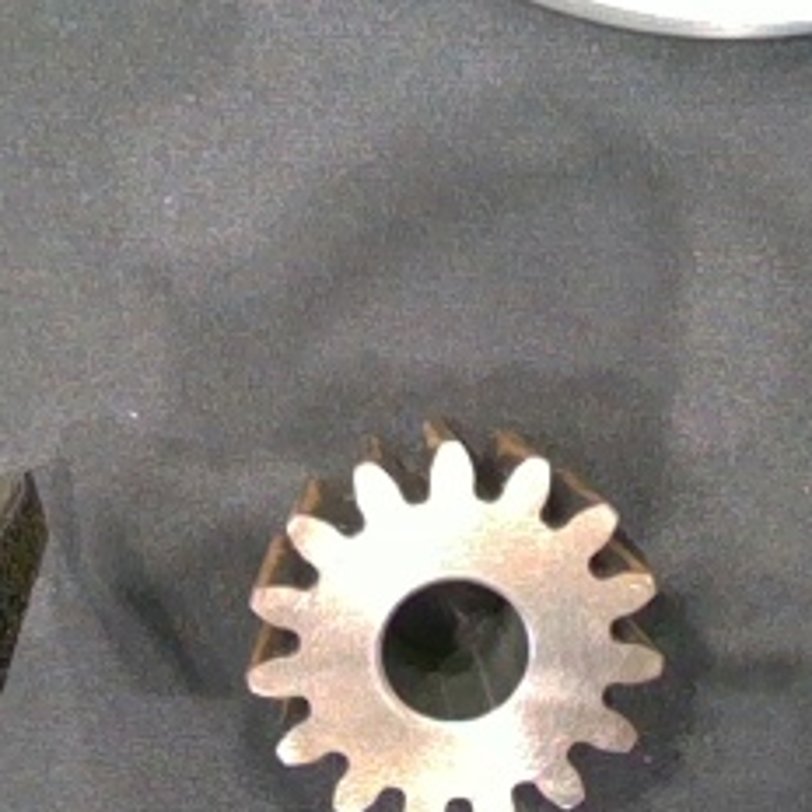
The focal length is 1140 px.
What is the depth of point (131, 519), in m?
0.14
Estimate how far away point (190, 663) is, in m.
0.14
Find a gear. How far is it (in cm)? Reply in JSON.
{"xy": [449, 638], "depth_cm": 13.3}
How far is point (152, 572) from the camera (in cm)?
13.7
